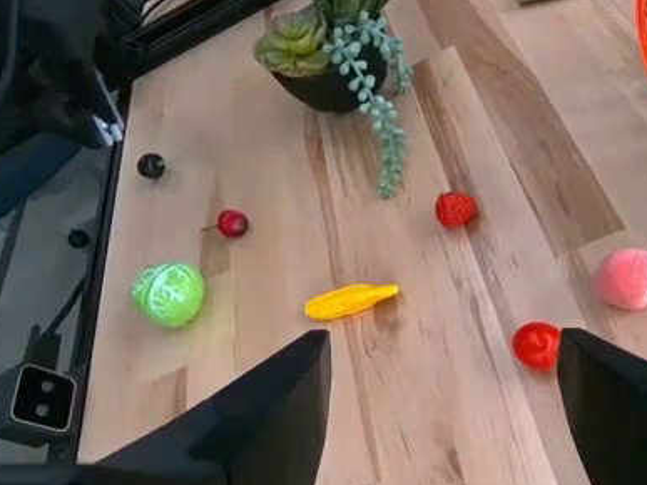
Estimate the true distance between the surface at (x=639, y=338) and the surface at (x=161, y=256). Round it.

38cm

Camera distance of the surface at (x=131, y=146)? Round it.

61cm

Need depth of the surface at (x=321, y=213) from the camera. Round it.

42cm

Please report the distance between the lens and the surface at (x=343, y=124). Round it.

46cm

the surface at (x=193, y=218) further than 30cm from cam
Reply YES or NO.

YES

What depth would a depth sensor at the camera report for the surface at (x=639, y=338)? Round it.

26cm

